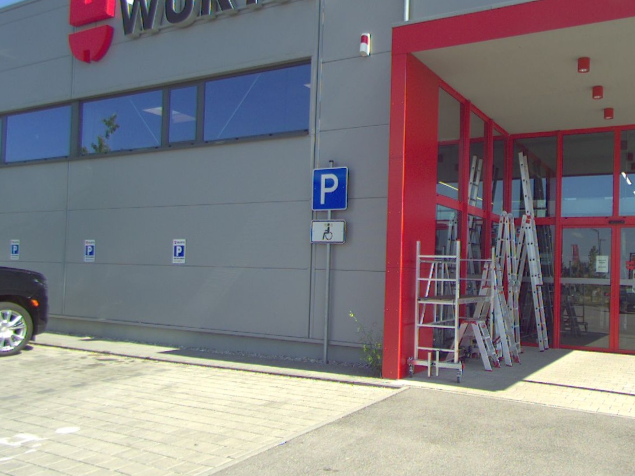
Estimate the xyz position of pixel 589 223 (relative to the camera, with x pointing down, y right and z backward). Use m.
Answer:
(-0.26, 5.07, -10.12)

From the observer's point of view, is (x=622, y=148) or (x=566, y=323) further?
(x=622, y=148)

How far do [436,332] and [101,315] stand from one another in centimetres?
631

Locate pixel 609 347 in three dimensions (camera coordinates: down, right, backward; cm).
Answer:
(191, 531, -976)

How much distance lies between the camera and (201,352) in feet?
30.6

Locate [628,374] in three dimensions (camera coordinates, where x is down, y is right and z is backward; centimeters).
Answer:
(178, 422, -725)

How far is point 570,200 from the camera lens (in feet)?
33.9

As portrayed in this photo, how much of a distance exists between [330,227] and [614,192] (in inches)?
214

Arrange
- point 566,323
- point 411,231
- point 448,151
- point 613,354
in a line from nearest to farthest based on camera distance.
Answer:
point 411,231 < point 613,354 < point 566,323 < point 448,151

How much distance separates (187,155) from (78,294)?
3.71m

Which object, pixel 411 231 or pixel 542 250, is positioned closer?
pixel 411 231

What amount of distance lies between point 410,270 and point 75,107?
27.1 ft

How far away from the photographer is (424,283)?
789 centimetres

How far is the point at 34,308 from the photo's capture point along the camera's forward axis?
391 inches

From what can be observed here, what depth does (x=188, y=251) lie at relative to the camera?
33.2 feet

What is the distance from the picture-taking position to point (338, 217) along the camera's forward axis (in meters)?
8.37

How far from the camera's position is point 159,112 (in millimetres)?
10955

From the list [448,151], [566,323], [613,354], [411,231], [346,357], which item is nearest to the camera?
[411,231]

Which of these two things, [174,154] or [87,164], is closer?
[174,154]

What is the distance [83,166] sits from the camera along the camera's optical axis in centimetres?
1180

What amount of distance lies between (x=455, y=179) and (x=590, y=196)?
3.08 meters

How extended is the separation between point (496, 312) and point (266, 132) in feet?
14.7

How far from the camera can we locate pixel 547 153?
12871 millimetres
